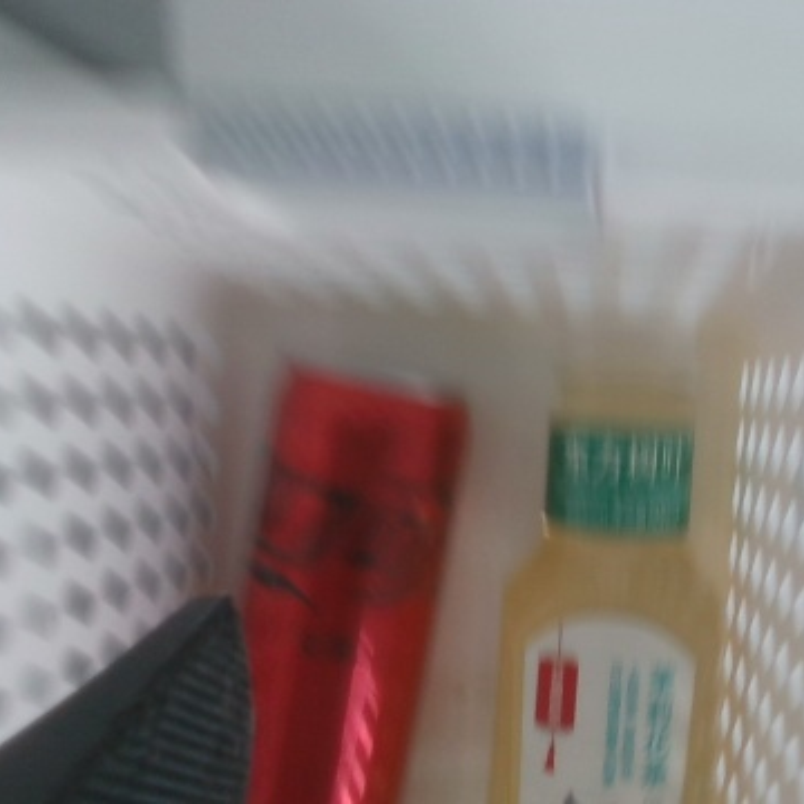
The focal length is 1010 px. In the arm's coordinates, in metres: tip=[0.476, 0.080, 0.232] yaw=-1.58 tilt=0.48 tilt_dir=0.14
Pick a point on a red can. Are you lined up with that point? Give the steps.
Red can: at (342, 584)
Spot straight below the gripper: (608, 552)
Gap right in the picture ≈ -0.068 m
Gap up in the picture ≈ -0.002 m
Picture right, in the arm's axes = (cos(yaw), sin(yaw)) = (cos(-1.58), sin(-1.58)) = (-0.009, -1.000)
Picture up, in the arm's axes = (-sin(yaw), cos(yaw)) = (1.000, -0.009)
Move = gap right × picture right + gap up × picture up = -0.068 × (-0.009, -1.000) + (-0.002) × (1.000, -0.009) = (-0.001, 0.068) m
New position = tip + move = (0.476, 0.080) + (-0.001, 0.068) = (0.475, 0.148) m
Length of the move = √((-0.001)² + 0.068²) = 0.068 m
Lined up (within 0.02 m)? 0.068 ≥ 0.02, so no
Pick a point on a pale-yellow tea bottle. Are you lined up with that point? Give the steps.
Pale-yellow tea bottle: at (613, 637)
Spot straight below the gripper: (608, 552)
Gap right in the picture ≈ 0.001 m
Gap up in the picture ≈ -0.016 m
Picture right, in the arm's axes = (cos(yaw), sin(yaw)) = (cos(-1.58), sin(-1.58)) = (-0.009, -1.000)
Picture up, in the arm's axes = (-sin(yaw), cos(yaw)) = (1.000, -0.009)
Move = gap right × picture right + gap up × picture up = 0.001 × (-0.009, -1.000) + (-0.016) × (1.000, -0.009) = (-0.016, -0.001) m
New position = tip + move = (0.476, 0.080) + (-0.016, -0.001) = (0.460, 0.079) m
Length of the move = √((-0.016)² + (-0.001)²) = 0.016 m
Lined up (within 0.02 m)? 0.016 < 0.02, so yes
